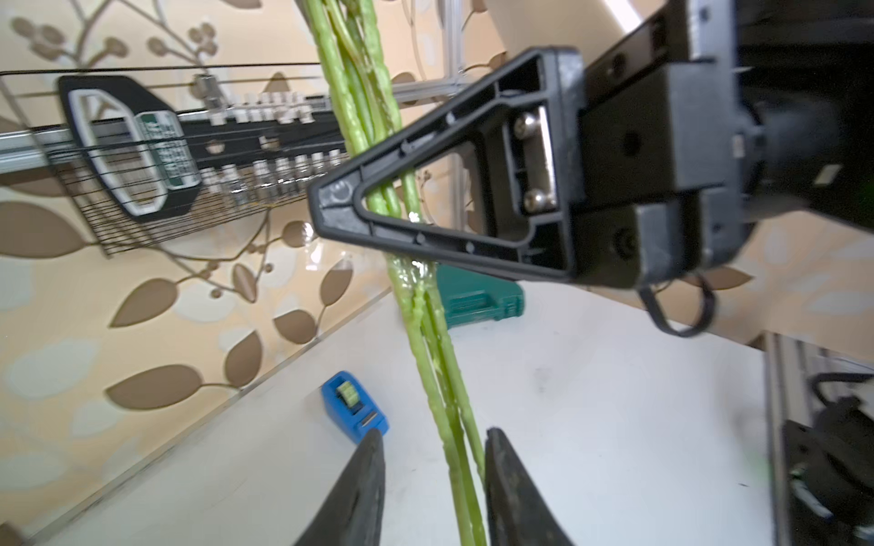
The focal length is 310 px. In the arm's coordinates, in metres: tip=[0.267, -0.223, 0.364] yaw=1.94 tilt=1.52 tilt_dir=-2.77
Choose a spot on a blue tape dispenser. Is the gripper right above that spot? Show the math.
Blue tape dispenser: pixel (350, 406)
Where the gripper would land: below the image
Gap right in the image ≈ -0.152 m
Gap up in the image ≈ 0.255 m
Image right, in the arm's axes = (cos(yaw), sin(yaw)) = (cos(1.94), sin(1.94)) = (-0.361, 0.933)
Image up, in the arm's axes = (-sin(yaw), cos(yaw)) = (-0.933, -0.361)
Move = gap right × image right + gap up × image up = -0.152 × (-0.361, 0.933) + 0.255 × (-0.933, -0.361) = (-0.183, -0.234) m
Goal = tip + move = (0.267, -0.223) + (-0.183, -0.234) = (0.084, -0.457) m
Length of the move = √((-0.183)² + (-0.234)²) = 0.297 m
Lined up (within 0.02 m)? 0.297 ≥ 0.02, so no
